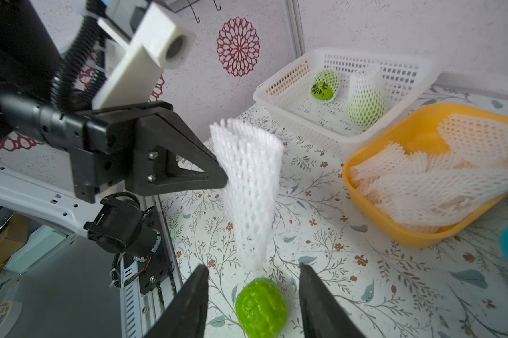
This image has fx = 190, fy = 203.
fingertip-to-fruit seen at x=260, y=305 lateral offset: right: 0.008 m
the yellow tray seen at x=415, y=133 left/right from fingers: right: 0.316 m
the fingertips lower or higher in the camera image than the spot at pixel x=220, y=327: higher
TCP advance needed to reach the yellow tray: 0.307 m
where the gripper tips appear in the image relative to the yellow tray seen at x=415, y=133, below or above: below
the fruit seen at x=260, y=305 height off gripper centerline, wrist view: down: 0.181 m
